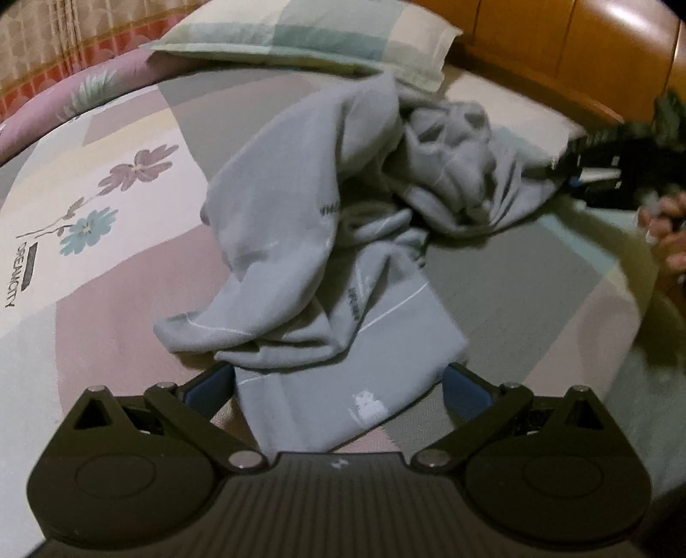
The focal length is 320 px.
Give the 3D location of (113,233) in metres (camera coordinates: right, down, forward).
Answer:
(-0.207, -0.051, 0.237)

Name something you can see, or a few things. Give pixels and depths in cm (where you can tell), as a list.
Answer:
- checked pillow (308,38): 47.9 cm
- wooden headboard (558,47)
- patchwork bedsheet (129,309): 18.8 cm

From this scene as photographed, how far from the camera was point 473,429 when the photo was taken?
0.224 ft

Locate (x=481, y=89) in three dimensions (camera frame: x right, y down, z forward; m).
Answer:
(0.305, -0.432, 0.546)

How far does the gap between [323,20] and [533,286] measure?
0.602m

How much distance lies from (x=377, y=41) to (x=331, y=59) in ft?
0.311

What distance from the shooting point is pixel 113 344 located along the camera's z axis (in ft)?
0.557

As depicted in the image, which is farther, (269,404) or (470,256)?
(470,256)

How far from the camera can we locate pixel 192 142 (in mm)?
340

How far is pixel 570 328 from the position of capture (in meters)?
0.188

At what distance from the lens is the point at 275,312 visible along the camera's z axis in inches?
5.92

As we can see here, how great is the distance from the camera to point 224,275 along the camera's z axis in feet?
0.683

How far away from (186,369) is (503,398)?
15.9cm

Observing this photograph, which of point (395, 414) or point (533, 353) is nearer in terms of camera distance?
point (395, 414)

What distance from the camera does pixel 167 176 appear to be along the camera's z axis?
11.56 inches

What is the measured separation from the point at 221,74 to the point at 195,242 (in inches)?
22.28

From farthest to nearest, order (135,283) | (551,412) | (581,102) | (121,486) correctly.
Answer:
(581,102), (135,283), (551,412), (121,486)

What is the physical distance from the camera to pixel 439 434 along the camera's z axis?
0.148 meters
